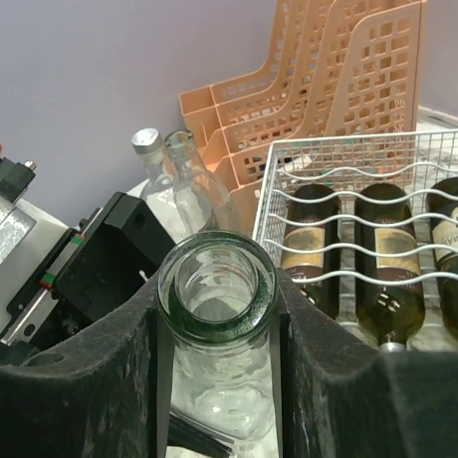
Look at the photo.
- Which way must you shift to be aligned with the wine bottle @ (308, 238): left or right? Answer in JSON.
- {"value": "right"}
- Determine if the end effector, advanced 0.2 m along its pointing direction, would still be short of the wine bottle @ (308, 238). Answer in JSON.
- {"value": true}
